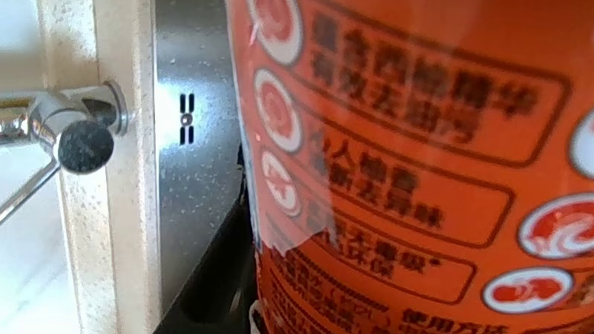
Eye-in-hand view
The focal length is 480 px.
Point 4,331 appears at a camera distance of 21 inches.
Point 7,46 sits 18 inches from the camera.
The distance from the camera to point 225,177 comes out to 21 inches.
Between point 98,309 and point 201,0, the nearer to the camera turns out to be point 201,0.
From the viewpoint of this photo, point 50,41 is 18 inches away.
